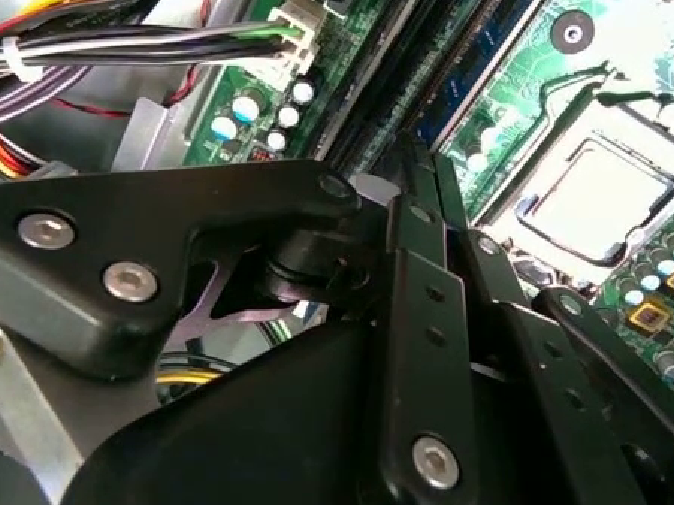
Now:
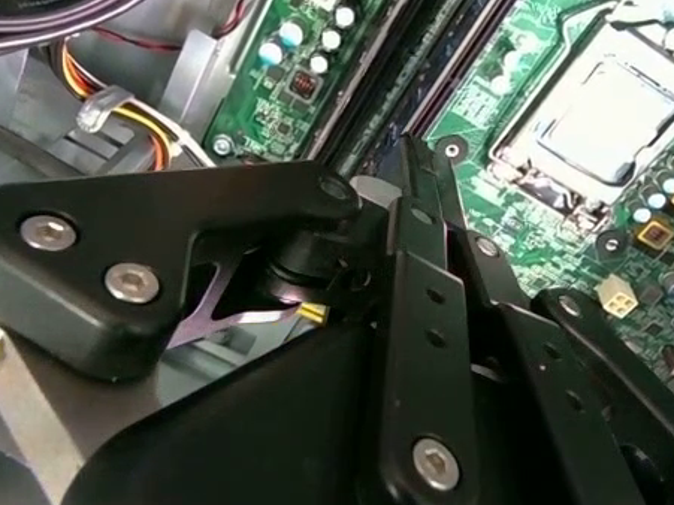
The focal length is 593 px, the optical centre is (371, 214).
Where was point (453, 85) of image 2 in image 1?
hidden
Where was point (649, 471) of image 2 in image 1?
on the gripper
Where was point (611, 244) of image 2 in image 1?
hidden
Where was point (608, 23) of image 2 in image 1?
[597, 97]
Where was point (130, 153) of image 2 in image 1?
hidden
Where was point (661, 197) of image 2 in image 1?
[655, 279]
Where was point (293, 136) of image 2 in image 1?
hidden
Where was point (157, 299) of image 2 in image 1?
on the gripper
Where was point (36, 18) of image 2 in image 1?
out of view
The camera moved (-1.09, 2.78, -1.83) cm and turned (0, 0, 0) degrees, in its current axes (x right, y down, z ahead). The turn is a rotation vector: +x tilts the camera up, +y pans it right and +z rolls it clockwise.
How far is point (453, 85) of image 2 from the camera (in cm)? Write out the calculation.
In image 1: hidden, so can't triangulate
Estimated depth ≈ 20.1 cm
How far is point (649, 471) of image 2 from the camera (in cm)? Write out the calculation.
In image 1: it moves with the camera, so can't triangulate
Estimated depth ≈ 9.4 cm
